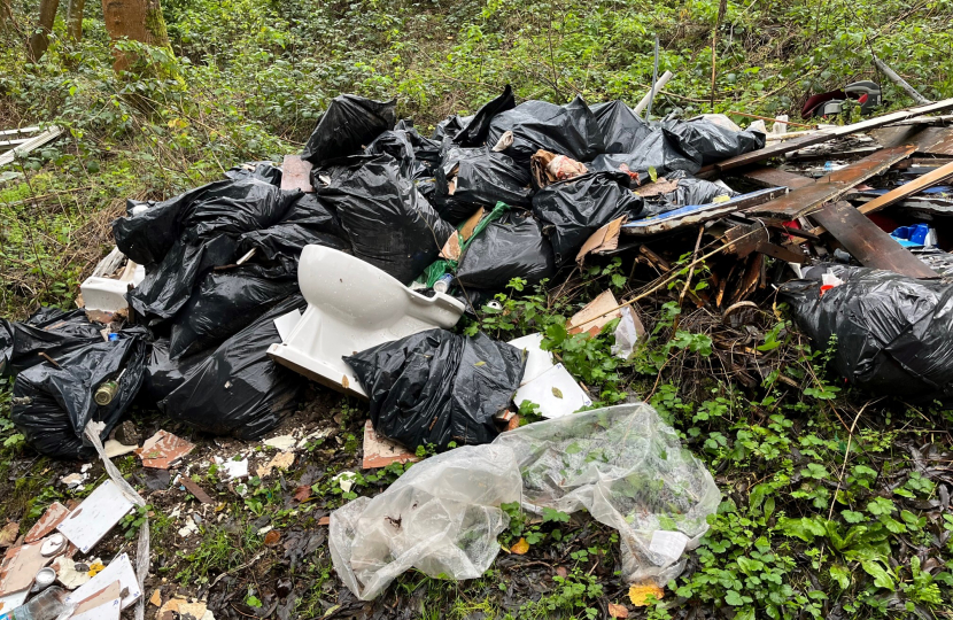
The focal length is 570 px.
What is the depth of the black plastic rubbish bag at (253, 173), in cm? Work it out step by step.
Opposite edges: (226, 171), (281, 179)
True span ≈ 33.7 cm
Apparent span = sqrt((281 - 226)^2 + (179 - 171)^2) = 56 px
Depth = focal length * true span / apparent span = 570 * 33.7 / 56 = 343.0 cm
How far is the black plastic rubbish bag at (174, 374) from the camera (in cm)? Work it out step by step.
Opposite edges: (208, 349), (156, 402)
True span ≈ 34.3 cm
Apparent span = sqrt((208 - 156)^2 + (402 - 349)^2) = 74 px
Depth = focal length * true span / apparent span = 570 * 34.3 / 74 = 264.2 cm
